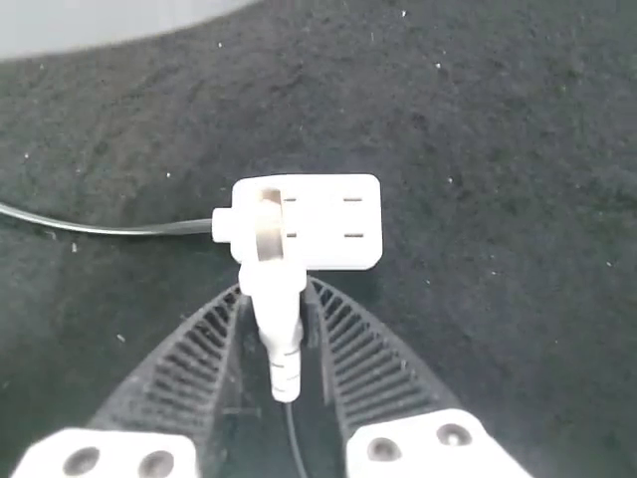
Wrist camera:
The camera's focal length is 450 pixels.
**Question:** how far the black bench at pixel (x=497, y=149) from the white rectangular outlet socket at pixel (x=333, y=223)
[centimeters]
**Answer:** I'd say 7.5 centimeters.

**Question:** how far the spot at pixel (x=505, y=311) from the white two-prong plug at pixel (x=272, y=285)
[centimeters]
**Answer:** I'd say 9.1 centimeters.

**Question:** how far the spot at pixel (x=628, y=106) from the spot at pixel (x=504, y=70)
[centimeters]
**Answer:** I'd say 5.1 centimeters.

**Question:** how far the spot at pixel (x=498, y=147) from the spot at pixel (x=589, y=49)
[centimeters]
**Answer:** I'd say 6.0 centimeters.

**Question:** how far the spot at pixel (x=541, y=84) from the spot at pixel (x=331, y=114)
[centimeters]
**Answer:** I'd say 8.4 centimeters.

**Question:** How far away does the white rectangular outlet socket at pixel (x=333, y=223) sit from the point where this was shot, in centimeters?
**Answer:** About 14.4 centimeters from the camera.

